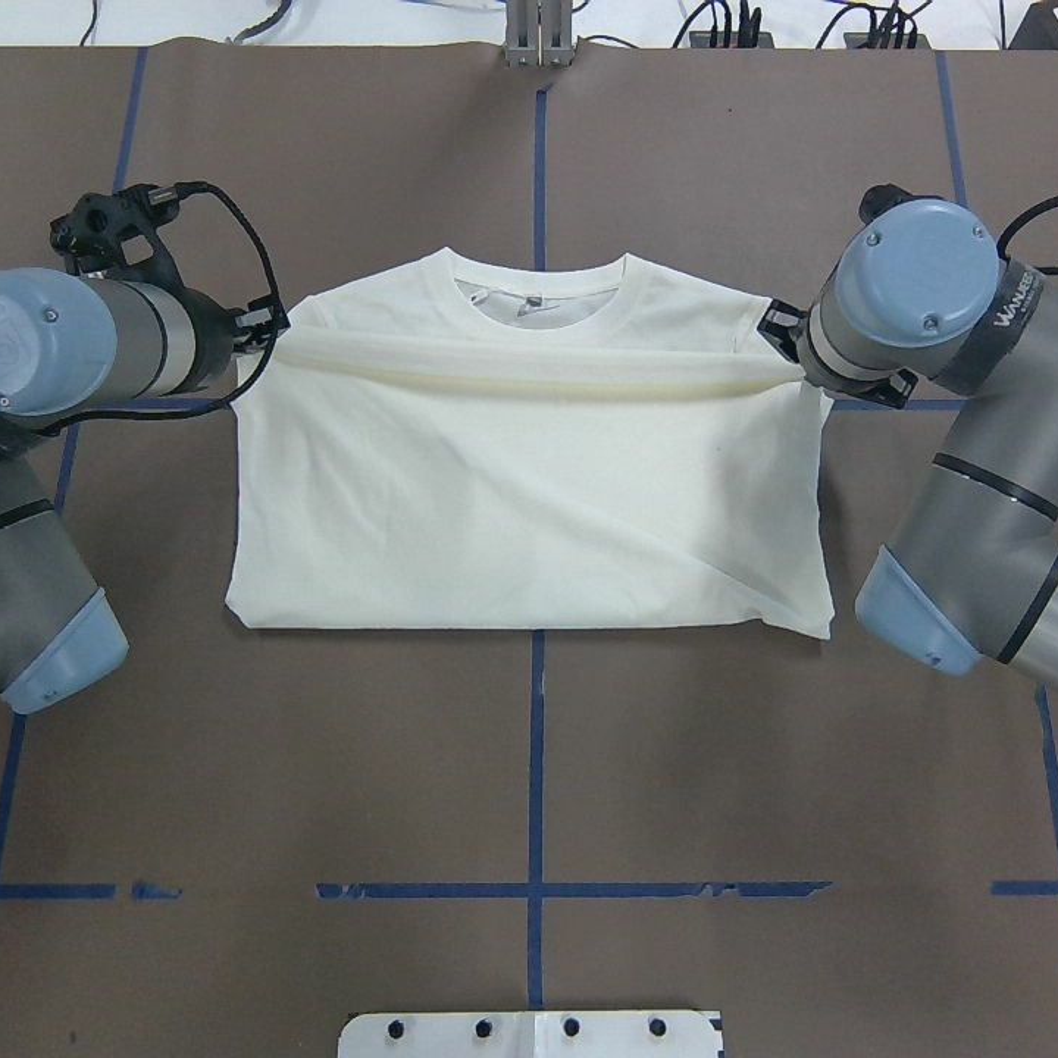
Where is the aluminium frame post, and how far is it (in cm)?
(538, 33), 99.2 cm
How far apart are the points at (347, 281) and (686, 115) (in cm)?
37.8
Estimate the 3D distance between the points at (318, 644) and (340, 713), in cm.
6.0
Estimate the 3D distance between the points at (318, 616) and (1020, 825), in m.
0.56
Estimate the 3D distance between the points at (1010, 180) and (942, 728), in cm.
54.1
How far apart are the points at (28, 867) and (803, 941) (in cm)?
57.3
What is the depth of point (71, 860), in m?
0.76
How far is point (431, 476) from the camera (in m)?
0.86
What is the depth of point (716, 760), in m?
0.79
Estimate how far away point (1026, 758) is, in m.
0.79
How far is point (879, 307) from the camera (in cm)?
54.1
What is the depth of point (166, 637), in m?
0.82
